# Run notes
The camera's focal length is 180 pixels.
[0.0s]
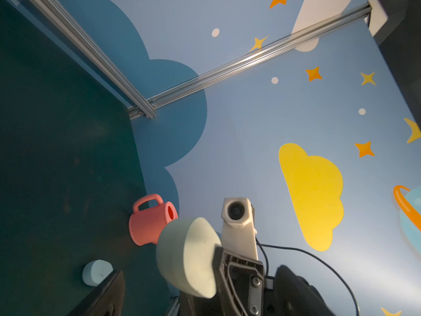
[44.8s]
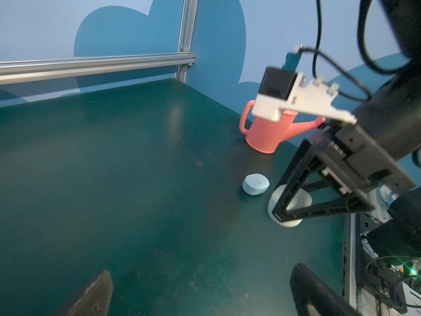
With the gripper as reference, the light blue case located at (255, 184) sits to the right.
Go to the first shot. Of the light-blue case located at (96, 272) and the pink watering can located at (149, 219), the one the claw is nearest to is the light-blue case.
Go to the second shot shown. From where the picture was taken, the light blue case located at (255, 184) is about 36.2 cm away.
